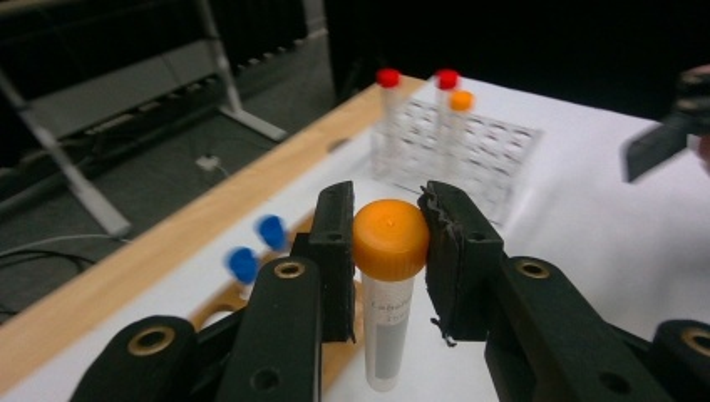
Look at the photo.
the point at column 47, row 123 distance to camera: 1.3 metres
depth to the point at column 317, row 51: 2.5 metres
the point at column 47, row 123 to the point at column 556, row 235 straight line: 1.6 metres
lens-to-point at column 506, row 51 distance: 1.1 metres
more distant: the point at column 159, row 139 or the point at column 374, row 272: The point at column 159, row 139
